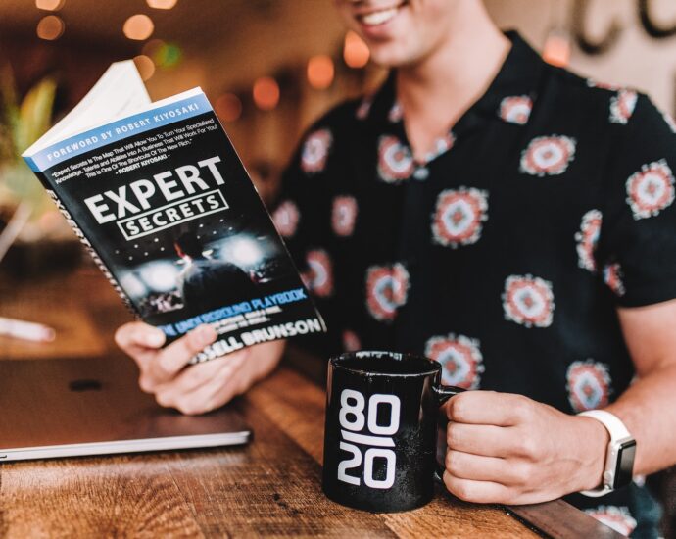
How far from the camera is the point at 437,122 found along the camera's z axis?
3.79 ft

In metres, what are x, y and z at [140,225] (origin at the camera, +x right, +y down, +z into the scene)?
(-0.20, -0.05, 0.68)

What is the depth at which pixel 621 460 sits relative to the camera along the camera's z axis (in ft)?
2.17

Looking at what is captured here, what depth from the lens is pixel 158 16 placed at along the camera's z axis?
579 cm

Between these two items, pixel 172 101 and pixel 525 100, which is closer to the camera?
pixel 172 101

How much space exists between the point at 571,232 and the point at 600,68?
63.1 inches

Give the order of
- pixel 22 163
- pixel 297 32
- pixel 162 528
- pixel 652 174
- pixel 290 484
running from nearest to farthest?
pixel 162 528 < pixel 290 484 < pixel 652 174 < pixel 22 163 < pixel 297 32

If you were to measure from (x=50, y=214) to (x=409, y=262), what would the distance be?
4.22 feet

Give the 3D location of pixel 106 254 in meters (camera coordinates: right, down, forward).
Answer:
(-0.25, -0.02, 0.70)

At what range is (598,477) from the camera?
67 centimetres

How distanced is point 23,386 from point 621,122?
0.91m

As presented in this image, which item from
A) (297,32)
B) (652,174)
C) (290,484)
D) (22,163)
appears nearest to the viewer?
(290,484)

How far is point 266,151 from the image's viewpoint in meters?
6.70

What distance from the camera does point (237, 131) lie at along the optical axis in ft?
24.8

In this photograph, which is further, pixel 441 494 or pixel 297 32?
pixel 297 32

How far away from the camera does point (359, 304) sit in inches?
47.9

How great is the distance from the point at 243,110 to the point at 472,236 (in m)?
6.57

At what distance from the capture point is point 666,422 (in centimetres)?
74

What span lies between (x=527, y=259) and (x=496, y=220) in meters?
0.08

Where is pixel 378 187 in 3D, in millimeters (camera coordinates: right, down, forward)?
(73, -146, 1171)

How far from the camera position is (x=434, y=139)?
3.77ft

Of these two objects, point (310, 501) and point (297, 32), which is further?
point (297, 32)

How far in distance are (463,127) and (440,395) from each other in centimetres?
62
